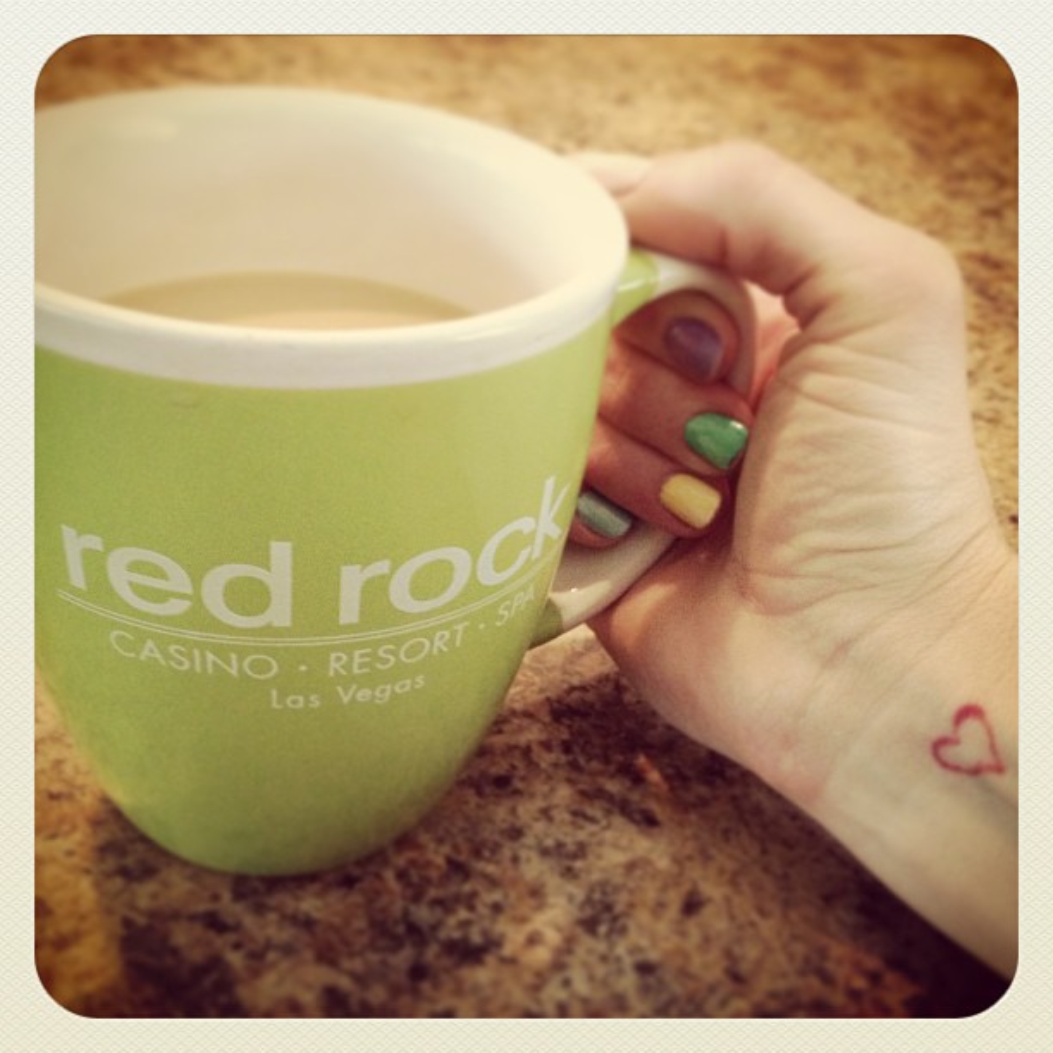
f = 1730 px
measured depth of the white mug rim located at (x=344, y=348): 10 inches
